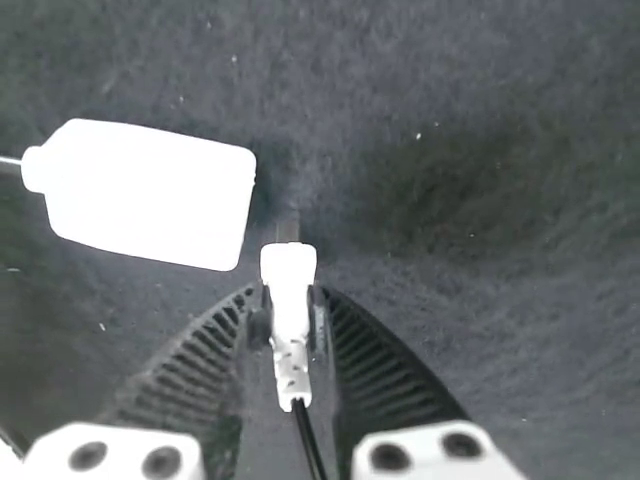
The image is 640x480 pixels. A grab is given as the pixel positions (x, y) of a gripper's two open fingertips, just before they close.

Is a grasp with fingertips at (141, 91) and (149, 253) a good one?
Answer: Yes

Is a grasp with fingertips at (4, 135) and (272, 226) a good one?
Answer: Yes

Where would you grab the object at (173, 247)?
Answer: [[152, 268], [173, 71]]

